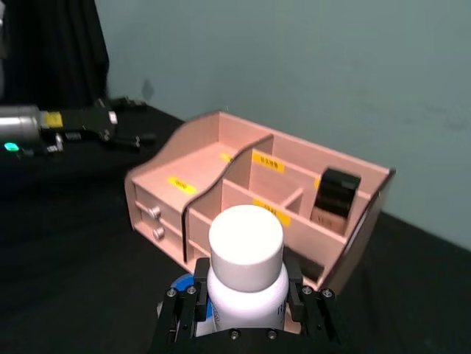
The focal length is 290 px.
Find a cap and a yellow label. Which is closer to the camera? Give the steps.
Cap: pixel (246, 234), depth ≈ 13.0 cm
Yellow label: pixel (174, 181), depth ≈ 38.9 cm
Depths: 13.0 < 38.9
Closer: cap
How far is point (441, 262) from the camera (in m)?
0.397
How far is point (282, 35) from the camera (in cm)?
52.8
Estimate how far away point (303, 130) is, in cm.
56.8
